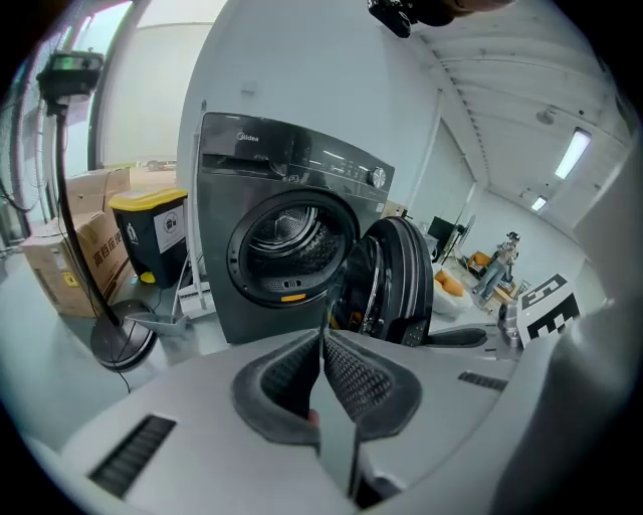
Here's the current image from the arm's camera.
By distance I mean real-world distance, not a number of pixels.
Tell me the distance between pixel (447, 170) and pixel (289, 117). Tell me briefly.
My estimate is 321.6 centimeters.
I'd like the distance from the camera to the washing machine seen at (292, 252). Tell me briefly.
I'd say 63.9 centimeters.
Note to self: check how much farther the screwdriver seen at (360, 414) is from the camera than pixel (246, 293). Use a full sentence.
I can't answer that: there isn't a screwdriver in the photo.
